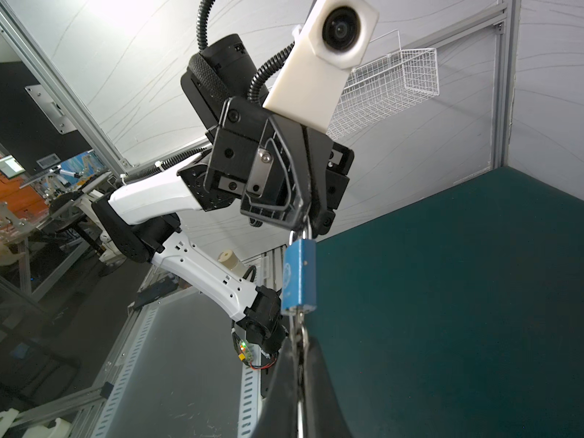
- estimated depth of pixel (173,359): 65.9 centimeters.
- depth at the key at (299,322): 9.2 centimeters.
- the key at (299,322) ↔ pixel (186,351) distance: 69.4 centimeters.
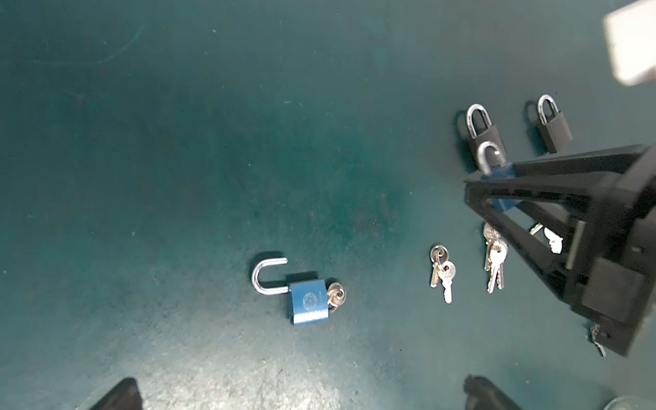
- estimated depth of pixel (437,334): 28.1 centimeters.
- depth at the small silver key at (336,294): 23.7 centimeters.
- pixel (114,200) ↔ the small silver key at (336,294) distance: 14.6 centimeters.
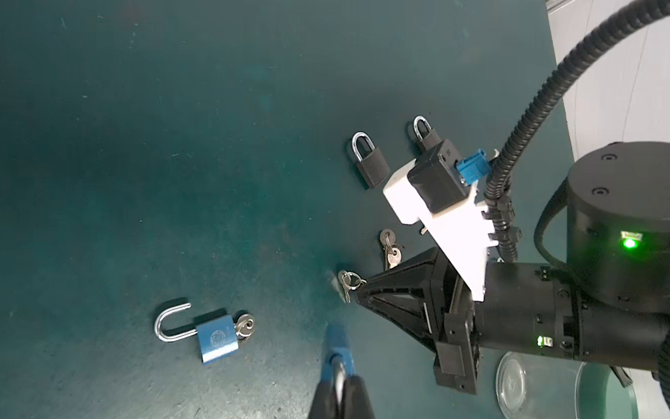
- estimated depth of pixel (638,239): 14.6 centimeters.
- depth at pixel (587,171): 17.4 centimeters.
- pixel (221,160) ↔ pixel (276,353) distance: 14.5 centimeters.
